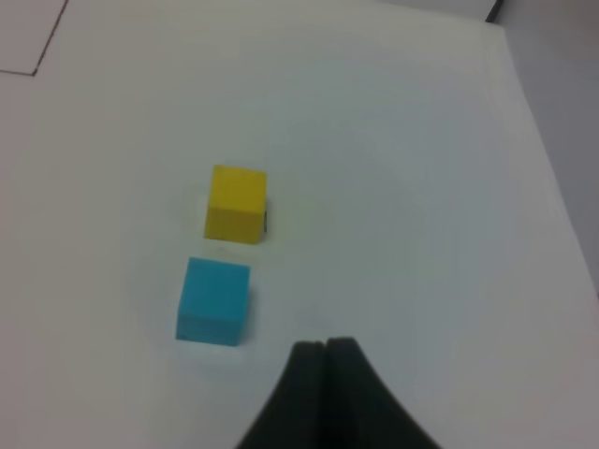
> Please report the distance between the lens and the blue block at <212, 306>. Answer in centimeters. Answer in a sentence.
The camera is 34.9 centimeters from the blue block at <212, 306>.
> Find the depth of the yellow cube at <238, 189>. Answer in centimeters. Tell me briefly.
40.5 centimeters or so.
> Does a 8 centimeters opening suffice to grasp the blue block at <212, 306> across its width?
yes
